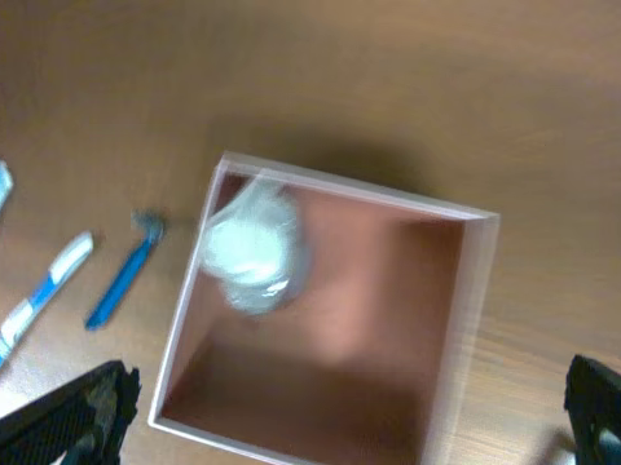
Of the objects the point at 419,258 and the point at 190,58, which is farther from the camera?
the point at 190,58

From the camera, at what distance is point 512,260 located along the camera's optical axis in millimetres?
365

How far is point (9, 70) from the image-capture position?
45.1 centimetres

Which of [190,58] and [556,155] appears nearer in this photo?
[556,155]

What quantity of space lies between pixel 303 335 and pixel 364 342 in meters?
0.055

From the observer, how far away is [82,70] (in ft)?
1.448

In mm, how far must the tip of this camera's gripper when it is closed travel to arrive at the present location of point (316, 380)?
292

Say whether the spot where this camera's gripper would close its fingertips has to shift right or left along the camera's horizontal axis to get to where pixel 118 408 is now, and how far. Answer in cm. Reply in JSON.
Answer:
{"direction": "left", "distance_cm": 4.6}

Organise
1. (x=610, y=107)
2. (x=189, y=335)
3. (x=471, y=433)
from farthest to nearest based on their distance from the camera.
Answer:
(x=610, y=107), (x=471, y=433), (x=189, y=335)

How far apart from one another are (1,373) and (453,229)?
44.0 centimetres

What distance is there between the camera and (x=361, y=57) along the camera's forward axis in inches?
16.06

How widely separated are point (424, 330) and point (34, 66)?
1.552 ft

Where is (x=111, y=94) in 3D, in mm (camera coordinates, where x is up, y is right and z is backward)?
(139, -200, -433)

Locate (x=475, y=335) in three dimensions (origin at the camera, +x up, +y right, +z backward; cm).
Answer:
(-9.0, 14.5, -36.0)

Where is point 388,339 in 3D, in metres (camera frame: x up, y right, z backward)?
(-0.094, 0.070, -0.368)

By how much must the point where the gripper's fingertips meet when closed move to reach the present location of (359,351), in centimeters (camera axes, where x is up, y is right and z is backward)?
(-7.1, 3.8, -27.5)

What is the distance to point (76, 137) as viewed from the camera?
1.414 feet

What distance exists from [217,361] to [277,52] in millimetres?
302

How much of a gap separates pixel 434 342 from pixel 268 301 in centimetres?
16.5

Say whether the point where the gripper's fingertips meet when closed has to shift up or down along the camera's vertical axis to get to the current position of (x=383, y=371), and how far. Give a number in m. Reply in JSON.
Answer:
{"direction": "down", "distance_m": 0.087}

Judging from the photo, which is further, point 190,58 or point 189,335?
point 190,58

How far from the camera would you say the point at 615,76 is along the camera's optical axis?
0.375m

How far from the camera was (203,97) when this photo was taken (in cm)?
42.1

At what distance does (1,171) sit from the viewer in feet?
1.426

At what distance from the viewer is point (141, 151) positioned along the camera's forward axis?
0.421 metres

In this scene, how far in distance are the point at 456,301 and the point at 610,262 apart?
0.140 metres

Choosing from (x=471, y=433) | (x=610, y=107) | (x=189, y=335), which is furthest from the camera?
(x=610, y=107)
